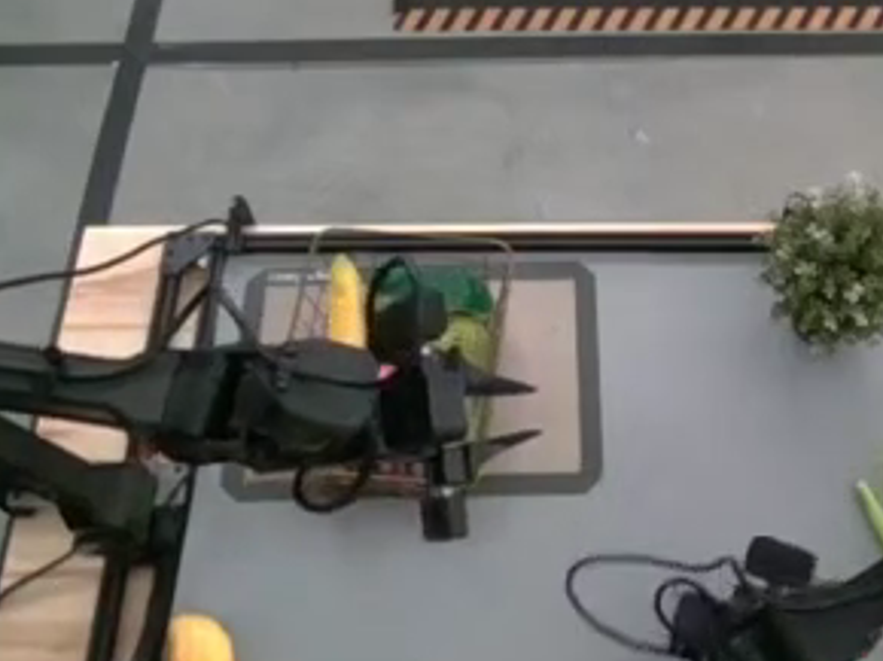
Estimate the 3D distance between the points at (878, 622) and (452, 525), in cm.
30.9
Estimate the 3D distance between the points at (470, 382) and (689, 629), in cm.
30.8
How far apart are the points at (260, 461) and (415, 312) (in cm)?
15.3
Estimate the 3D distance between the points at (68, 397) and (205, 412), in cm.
9.3
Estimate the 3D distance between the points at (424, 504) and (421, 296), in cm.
15.2
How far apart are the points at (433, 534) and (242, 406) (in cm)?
16.2
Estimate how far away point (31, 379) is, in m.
0.65
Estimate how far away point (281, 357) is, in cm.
60.4
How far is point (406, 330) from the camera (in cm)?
72.6
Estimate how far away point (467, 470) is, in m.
0.71
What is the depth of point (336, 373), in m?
0.61
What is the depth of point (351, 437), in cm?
68.1
